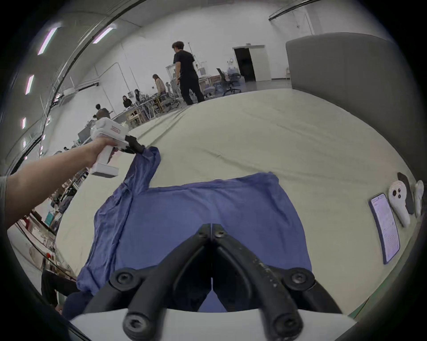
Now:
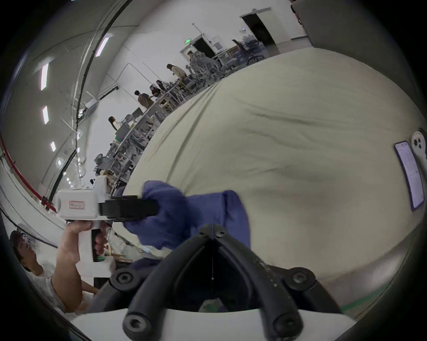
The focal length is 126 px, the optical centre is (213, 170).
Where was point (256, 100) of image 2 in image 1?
[218, 135]
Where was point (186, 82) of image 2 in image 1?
[162, 99]
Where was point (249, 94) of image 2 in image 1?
[214, 126]
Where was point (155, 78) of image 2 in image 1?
[135, 86]
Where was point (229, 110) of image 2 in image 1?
[187, 140]
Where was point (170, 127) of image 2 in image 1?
hidden
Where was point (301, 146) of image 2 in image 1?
[260, 201]
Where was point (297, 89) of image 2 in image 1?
[267, 129]
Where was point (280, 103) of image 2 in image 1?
[244, 142]
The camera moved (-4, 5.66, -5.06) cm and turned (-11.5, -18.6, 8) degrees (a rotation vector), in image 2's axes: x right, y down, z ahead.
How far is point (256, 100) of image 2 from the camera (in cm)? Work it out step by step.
Same point in image 1: (218, 135)
Lens distortion: too large to triangulate
Depth by eye ≈ 45.9 cm
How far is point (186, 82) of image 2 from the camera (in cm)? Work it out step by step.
Same point in image 1: (162, 99)
Lens distortion: too large to triangulate
Depth by eye ≈ 403.4 cm
